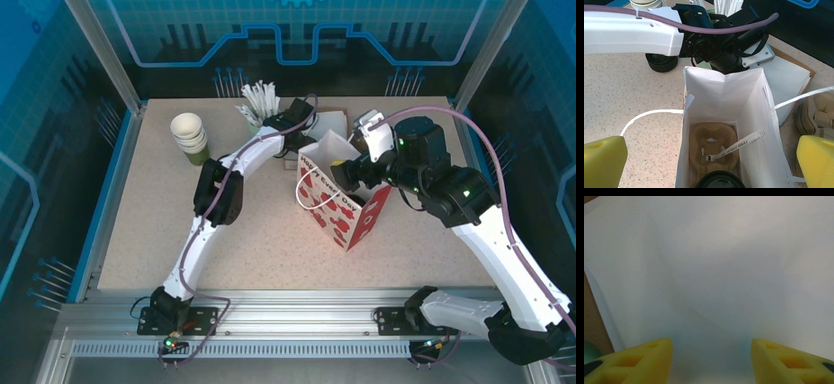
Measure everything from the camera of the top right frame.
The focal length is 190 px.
The along-axis distance from the fingertips to the brown pulp cup carrier at (x=699, y=136) works out to 10.1 in.
To line up with the brown pulp cup carrier at (x=699, y=136), the gripper must shift left.
The Euclidean distance from the gripper fingertips to the white wrapped stick at (x=744, y=141) is 8.9 in.
